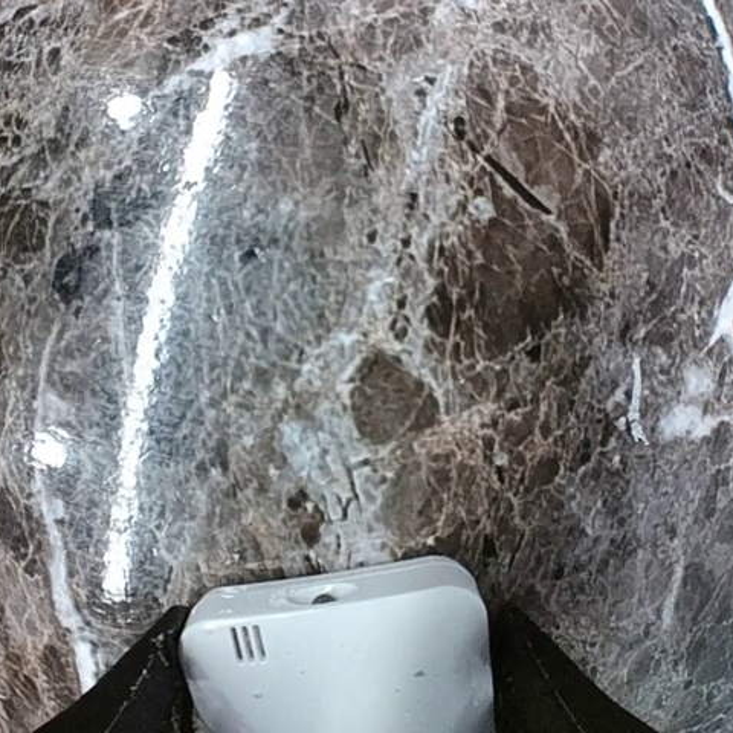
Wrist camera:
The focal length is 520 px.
**Question:** Tell me the distance between the camera and the white remote at (x=338, y=649). I need it in centimetres.
**Answer:** About 7.9 cm from the camera.

**Question:** left/right distance from the fingertips to the white remote at (x=338, y=649)
I need it in centimetres.
**Answer:** Probably 0.1 cm to the left.

